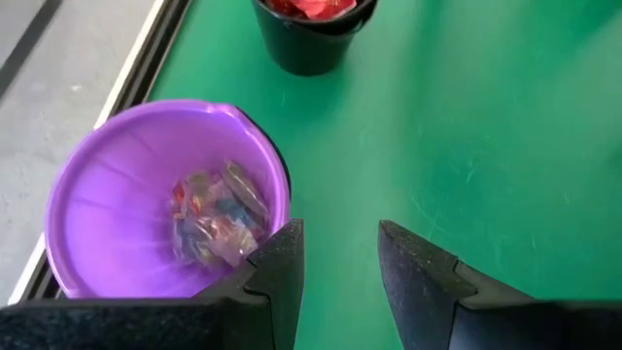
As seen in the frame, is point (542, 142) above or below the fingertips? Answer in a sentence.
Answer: Point (542, 142) appears above the fingertips in the frame.
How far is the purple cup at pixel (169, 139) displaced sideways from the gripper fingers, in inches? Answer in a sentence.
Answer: The TCP must translate sideways to align with the purple cup at pixel (169, 139), by 5.4 in left.
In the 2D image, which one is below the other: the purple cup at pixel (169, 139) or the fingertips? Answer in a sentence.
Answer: The fingertips appear below the purple cup at pixel (169, 139) in the 2D image.
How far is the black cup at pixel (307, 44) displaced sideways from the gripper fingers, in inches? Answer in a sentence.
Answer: The TCP must translate sideways to align with the black cup at pixel (307, 44), by 0.7 in left.
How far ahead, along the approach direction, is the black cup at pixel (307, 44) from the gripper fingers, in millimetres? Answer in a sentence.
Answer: Measured along the approach axis, the fingertips are short of the black cup at pixel (307, 44) by 259 mm.
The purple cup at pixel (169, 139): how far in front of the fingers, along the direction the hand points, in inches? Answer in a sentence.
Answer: The purple cup at pixel (169, 139) lies ahead of the gripper tips, along the gripper axis, by 6.8 in.
